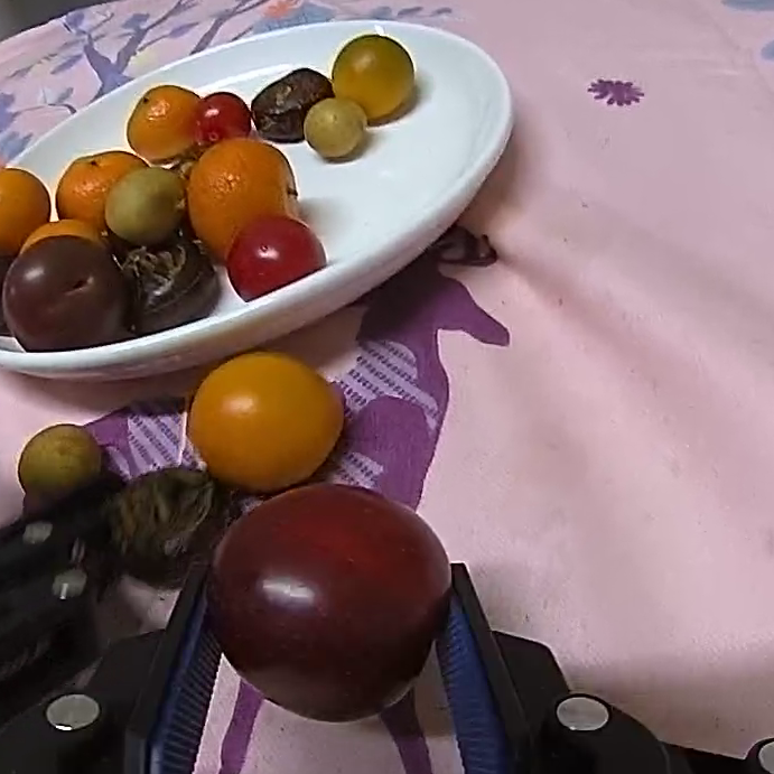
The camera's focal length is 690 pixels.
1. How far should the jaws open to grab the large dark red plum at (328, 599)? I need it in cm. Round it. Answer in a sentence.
The breadth of the large dark red plum at (328, 599) is about 4 cm.
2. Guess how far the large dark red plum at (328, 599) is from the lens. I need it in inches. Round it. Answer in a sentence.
From where the picture was taken, the large dark red plum at (328, 599) is about 4 in away.
